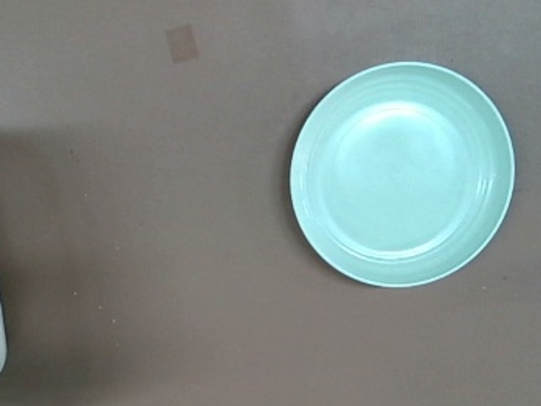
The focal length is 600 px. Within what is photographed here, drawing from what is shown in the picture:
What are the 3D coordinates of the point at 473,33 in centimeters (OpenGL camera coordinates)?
(17.9, 15.0, -56.0)

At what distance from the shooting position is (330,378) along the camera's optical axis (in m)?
0.585

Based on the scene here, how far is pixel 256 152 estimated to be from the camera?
55.4cm

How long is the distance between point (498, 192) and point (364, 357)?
197 mm

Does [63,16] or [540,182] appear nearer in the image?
[63,16]

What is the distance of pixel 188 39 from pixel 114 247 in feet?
0.663

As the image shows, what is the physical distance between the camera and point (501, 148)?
0.559m

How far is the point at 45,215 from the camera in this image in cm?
54.4

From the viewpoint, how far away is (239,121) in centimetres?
55.0

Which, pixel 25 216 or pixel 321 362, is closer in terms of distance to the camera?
pixel 25 216

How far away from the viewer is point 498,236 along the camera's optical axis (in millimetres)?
582

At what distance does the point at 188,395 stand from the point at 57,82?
1.059ft

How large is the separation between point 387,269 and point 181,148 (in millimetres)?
221

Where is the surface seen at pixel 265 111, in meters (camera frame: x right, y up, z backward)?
(-0.005, 0.082, -0.551)

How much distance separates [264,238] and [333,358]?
0.138m

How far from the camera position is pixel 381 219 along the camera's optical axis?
56.5cm

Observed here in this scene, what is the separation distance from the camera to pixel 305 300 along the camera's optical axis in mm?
574

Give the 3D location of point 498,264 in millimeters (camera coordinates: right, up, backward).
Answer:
(215, -59, -586)

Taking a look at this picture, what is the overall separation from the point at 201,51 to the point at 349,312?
0.279 meters

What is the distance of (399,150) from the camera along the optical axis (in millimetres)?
561
